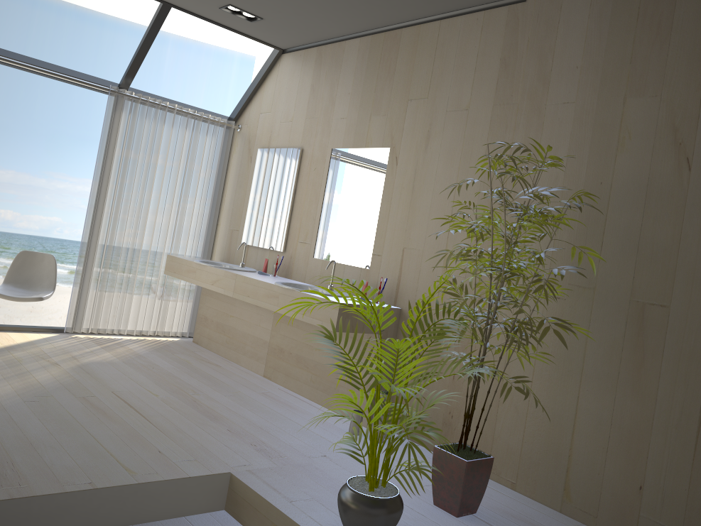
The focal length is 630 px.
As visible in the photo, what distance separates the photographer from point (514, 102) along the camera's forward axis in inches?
143

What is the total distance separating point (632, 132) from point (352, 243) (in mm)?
2082

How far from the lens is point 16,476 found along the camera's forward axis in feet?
8.30

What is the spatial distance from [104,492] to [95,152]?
13497mm

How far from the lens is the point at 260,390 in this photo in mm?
4543

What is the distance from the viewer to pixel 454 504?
114 inches

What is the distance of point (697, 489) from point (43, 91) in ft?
48.6

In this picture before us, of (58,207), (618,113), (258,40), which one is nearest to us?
(618,113)

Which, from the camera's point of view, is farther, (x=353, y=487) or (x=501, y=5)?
(x=501, y=5)

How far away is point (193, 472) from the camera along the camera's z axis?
2.88 metres

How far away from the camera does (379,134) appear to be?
14.6 ft

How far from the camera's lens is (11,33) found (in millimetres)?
13462

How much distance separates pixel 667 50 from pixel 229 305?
12.6ft

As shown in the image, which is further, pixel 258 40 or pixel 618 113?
pixel 258 40

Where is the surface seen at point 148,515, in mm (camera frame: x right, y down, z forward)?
(-849, 1057, 2706)

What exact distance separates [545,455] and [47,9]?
14706 millimetres

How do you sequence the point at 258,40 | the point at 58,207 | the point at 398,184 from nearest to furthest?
the point at 398,184 < the point at 258,40 < the point at 58,207

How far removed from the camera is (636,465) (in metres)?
2.93

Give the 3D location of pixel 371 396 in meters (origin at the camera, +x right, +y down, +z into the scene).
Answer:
(0.08, 0.49, 2.34)

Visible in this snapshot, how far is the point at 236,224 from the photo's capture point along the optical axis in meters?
5.78

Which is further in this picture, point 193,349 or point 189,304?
point 189,304

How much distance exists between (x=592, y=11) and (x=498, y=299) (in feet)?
5.46

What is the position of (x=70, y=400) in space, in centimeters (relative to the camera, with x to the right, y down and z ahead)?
(-157, 77, 357)
